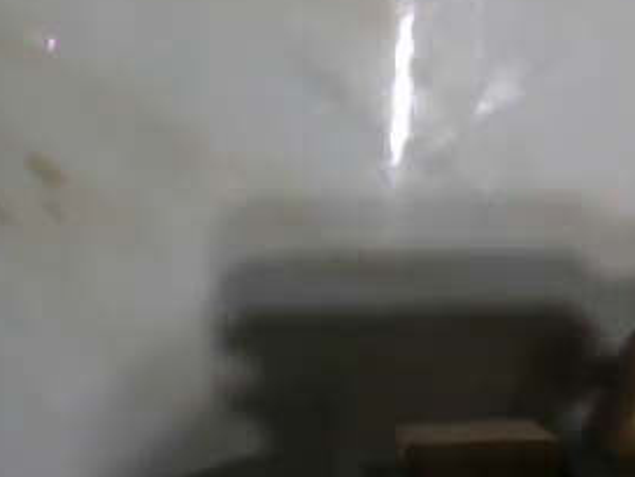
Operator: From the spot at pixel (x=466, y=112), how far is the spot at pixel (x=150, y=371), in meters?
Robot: roughly 0.108 m
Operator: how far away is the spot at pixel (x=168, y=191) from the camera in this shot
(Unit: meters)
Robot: roughly 0.276 m
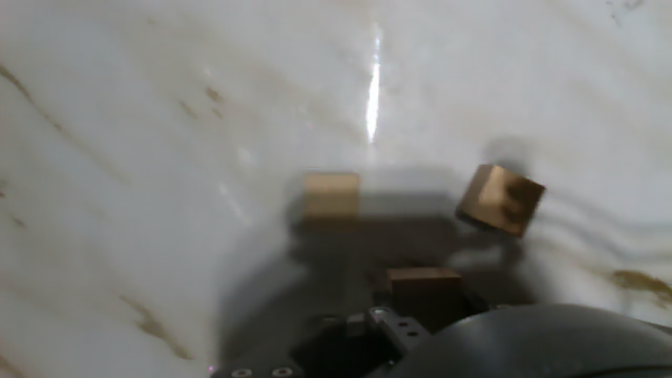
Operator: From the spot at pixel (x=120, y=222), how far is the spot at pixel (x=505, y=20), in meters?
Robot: roughly 0.252 m
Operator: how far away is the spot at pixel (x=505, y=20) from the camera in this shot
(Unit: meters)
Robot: roughly 0.271 m
